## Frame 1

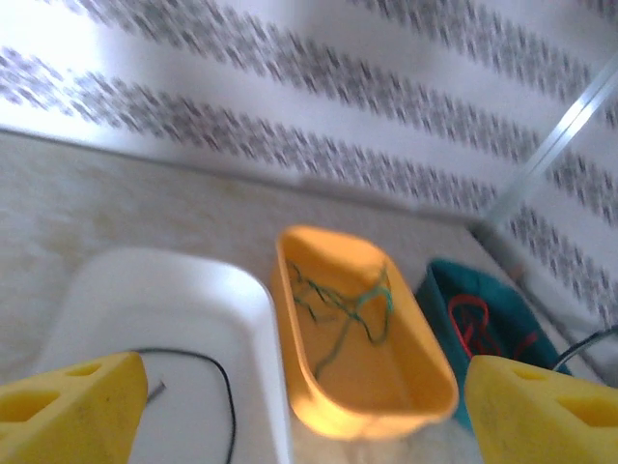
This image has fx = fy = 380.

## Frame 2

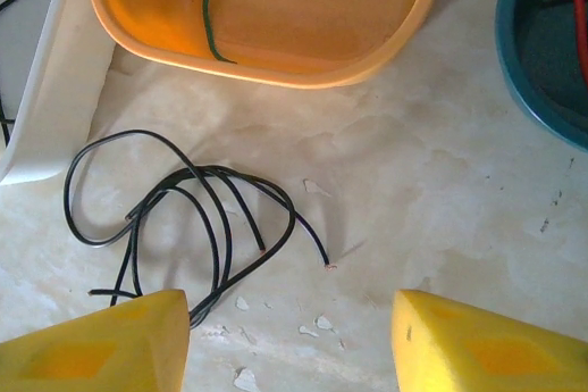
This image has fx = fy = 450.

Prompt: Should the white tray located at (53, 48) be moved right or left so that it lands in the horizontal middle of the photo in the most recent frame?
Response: right

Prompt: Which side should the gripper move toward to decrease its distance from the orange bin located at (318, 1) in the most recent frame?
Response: right

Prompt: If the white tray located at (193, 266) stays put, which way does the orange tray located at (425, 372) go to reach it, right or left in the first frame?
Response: left

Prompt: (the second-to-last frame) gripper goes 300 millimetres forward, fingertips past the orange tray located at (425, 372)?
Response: yes

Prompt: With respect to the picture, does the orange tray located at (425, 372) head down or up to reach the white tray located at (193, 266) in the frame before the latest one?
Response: up

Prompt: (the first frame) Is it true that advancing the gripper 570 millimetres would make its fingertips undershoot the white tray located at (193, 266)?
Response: no

